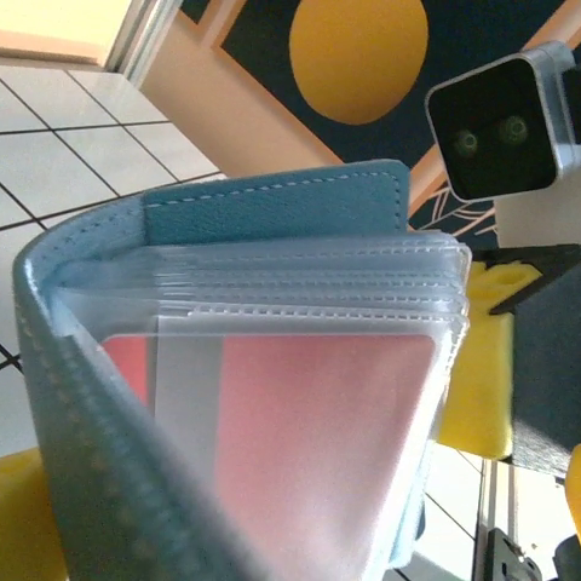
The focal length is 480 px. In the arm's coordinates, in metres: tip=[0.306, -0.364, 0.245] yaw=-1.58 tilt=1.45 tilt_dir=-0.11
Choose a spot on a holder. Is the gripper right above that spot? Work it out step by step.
Holder: at (276, 212)
Going straight down, the gripper lands: below the picture
Error right in the picture: about -0.033 m
Error up in the picture: about 0.028 m
Picture right, in the arm's axes = (cos(yaw), sin(yaw)) = (cos(-1.58), sin(-1.58)) = (-0.009, -1.000)
Picture up, in the arm's axes = (-sin(yaw), cos(yaw)) = (1.000, -0.009)
Move = error right * picture right + error up * picture up = -0.033 * (-0.009, -1.000) + 0.028 * (1.000, -0.009) = (0.028, 0.033) m
New position = tip + move = (0.306, -0.364) + (0.028, 0.033) = (0.334, -0.331) m
Distance to move = sqrt(0.028^2 + 0.033^2) = 0.043 m
Lined up (within 0.02 m)? 0.043 >= 0.02, so no
